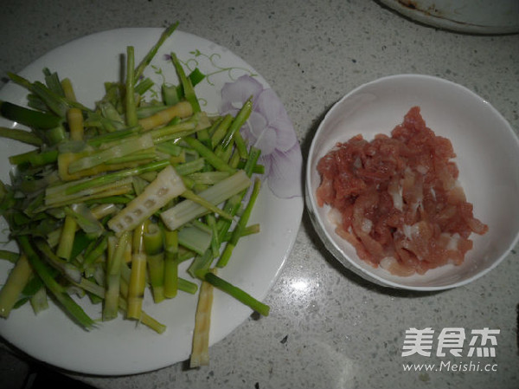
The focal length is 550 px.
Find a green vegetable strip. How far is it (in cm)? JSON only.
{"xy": [106, 178], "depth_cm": 30.8}
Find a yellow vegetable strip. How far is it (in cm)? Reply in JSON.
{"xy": [149, 201], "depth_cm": 30.5}
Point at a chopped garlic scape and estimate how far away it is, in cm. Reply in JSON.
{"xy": [208, 195], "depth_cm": 32.1}
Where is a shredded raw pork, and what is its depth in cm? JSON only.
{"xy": [400, 198], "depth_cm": 32.3}
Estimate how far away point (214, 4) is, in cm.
41.6
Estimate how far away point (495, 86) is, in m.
0.411
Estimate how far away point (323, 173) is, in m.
0.336
